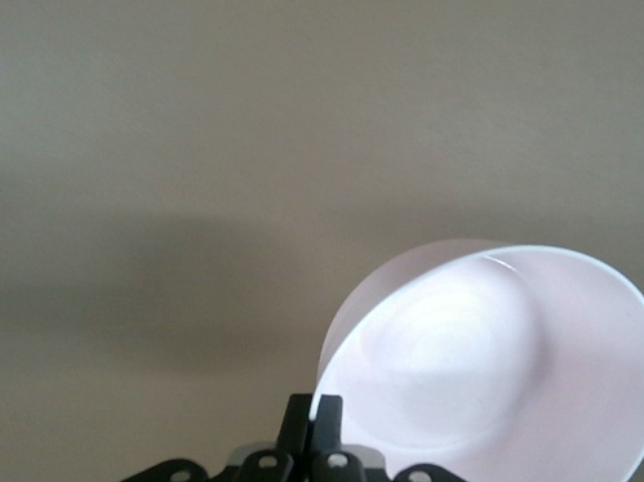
Operator: Pixel (105, 137) — depth, in cm? Digits only.
Robot: 35.9
Operator: From the camera, how far is pixel (67, 471), in cm? Digits only.
Robot: 38.7
Operator: Compare pixel (631, 423) with pixel (491, 75): which one is closer to the camera?
Robot: pixel (631, 423)
Operator: Which is farther out, pixel (596, 400) or pixel (563, 132)?
Robot: pixel (563, 132)
Operator: I'd like the distance from the camera to pixel (356, 388). Report lengths in cm. Digits only.
Robot: 19.3
